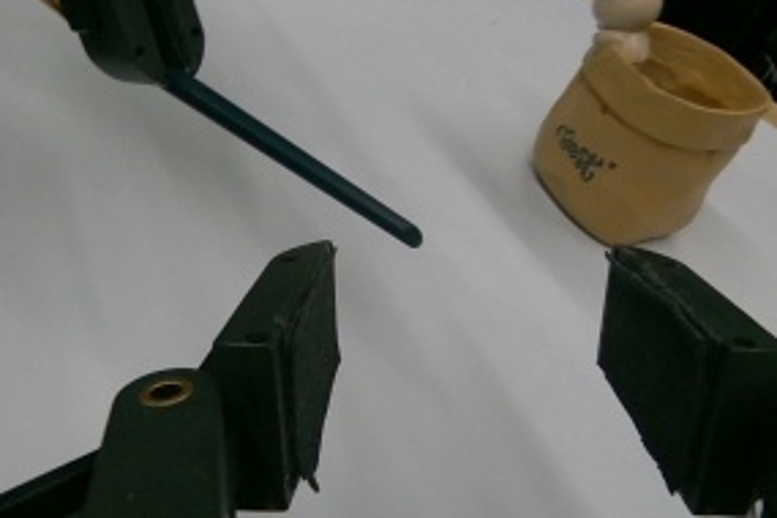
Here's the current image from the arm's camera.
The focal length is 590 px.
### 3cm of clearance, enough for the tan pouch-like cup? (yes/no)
no

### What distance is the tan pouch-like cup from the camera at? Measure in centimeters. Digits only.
23.4

